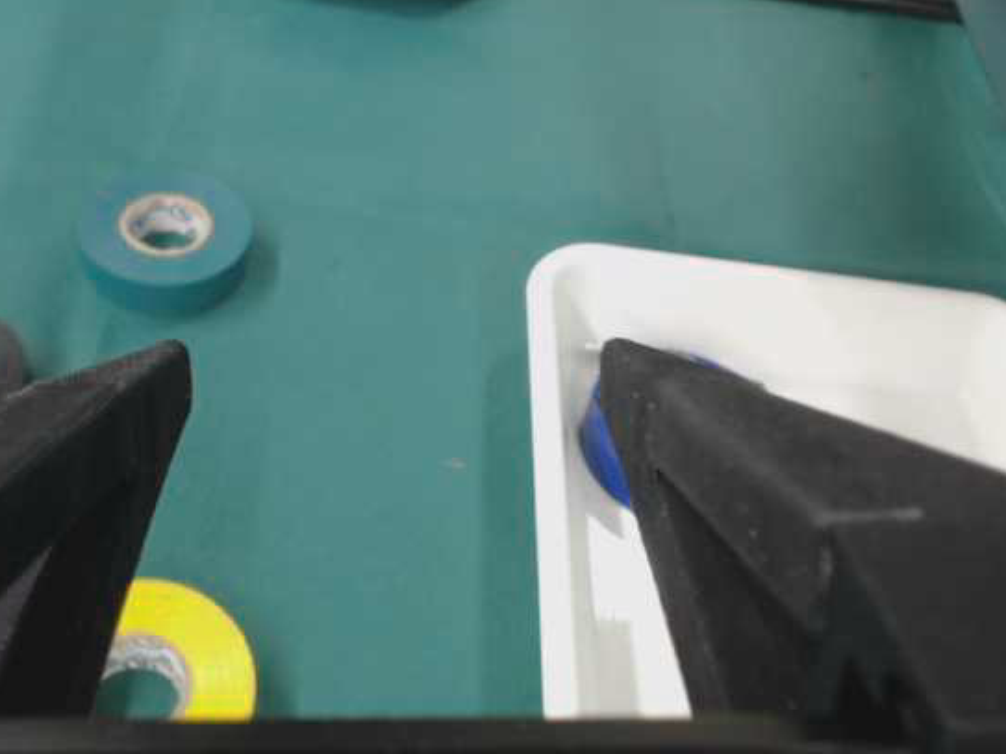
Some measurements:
check: width of the blue roll at (165, 236) < 4 centimeters? Format: JSON
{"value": false}

Guess how far the yellow tape is from the lens. (Unit: cm) Format: JSON
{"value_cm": 36.5}

Find the real distance, not the image one, between the yellow tape at (176, 634) and the blue roll at (165, 236). (Unit: cm) Format: JSON
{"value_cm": 19.5}

